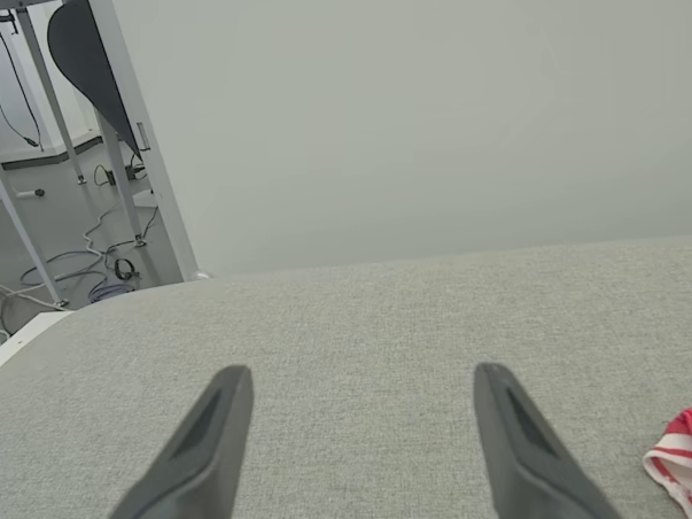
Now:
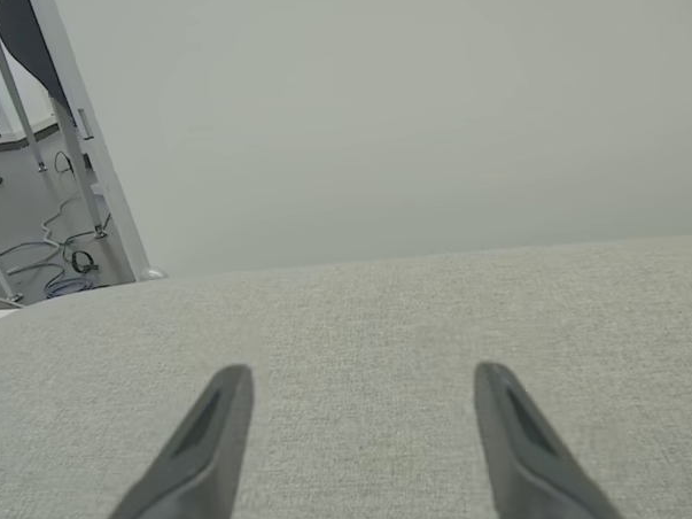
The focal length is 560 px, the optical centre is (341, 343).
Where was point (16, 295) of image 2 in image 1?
[62, 301]
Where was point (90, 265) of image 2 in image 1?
[131, 272]
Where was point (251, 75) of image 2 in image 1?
[299, 88]
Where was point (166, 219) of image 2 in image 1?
[215, 225]
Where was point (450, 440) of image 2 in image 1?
hidden
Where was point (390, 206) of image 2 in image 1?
[428, 210]
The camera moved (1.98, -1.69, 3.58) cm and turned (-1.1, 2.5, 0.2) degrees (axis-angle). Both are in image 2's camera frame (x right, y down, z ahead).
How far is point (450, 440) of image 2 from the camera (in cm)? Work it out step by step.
Same point in image 1: hidden, so can't triangulate
Estimated depth ≈ 25.6 cm
